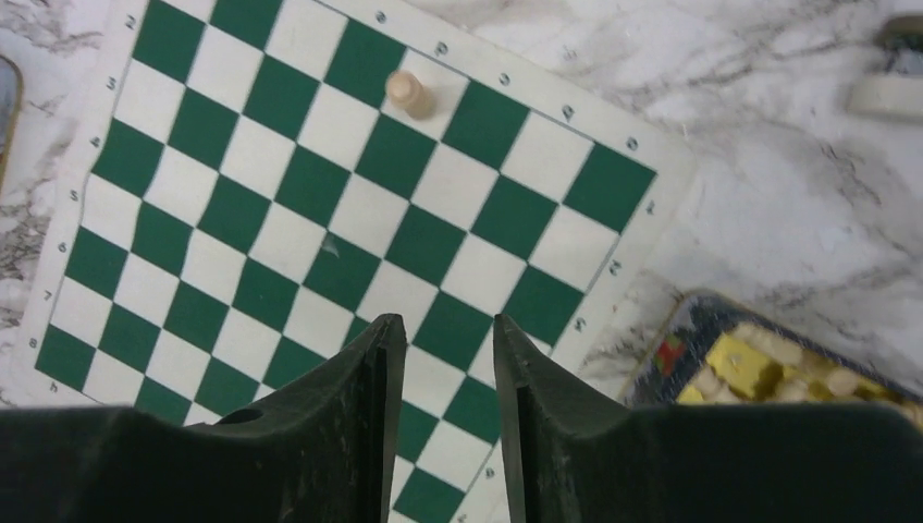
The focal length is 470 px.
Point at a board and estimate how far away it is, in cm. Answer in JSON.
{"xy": [277, 211], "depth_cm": 27.8}
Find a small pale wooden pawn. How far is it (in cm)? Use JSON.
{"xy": [408, 93], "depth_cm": 21.1}
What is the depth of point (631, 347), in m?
0.266
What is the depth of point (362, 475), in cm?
8.4
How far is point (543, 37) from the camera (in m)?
0.244
